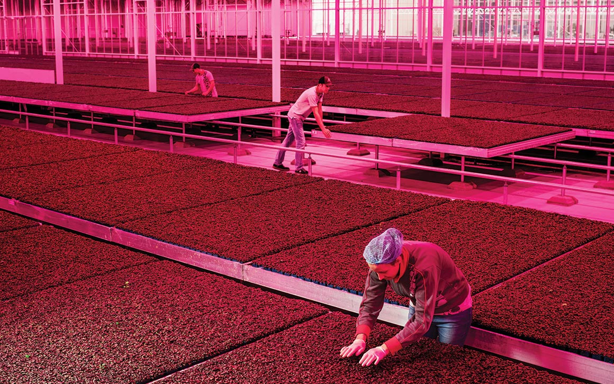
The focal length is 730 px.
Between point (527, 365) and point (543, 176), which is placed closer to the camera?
point (527, 365)

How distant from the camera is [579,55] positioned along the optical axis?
31.8 metres

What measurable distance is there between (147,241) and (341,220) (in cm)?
200

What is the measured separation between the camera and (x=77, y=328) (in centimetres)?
481

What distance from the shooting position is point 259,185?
9211 mm

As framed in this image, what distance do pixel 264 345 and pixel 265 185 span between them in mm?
4908

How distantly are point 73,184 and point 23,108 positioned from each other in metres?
12.5

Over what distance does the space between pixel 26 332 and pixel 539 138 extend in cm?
835

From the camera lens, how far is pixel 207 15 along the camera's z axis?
3640 centimetres

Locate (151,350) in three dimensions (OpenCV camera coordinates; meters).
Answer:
(-0.95, 0.97, 4.44)

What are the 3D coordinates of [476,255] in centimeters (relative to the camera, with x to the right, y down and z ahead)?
(145, 55, 625)

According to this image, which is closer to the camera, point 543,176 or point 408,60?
point 543,176

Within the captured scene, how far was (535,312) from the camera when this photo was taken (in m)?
4.96

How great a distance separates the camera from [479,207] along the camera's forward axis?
8100 millimetres

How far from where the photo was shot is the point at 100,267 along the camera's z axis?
238 inches

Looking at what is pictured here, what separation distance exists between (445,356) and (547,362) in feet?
2.33

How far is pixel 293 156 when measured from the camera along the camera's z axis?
45.3ft

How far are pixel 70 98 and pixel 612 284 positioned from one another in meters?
14.1

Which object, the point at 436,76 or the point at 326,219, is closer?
the point at 326,219

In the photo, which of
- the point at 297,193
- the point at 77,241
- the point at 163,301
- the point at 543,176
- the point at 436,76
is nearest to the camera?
the point at 163,301

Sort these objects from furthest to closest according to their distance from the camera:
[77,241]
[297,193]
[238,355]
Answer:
[297,193]
[77,241]
[238,355]

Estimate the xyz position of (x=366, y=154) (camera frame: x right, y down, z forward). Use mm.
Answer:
(1126, -712, 13905)

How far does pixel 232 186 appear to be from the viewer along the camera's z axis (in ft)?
29.9
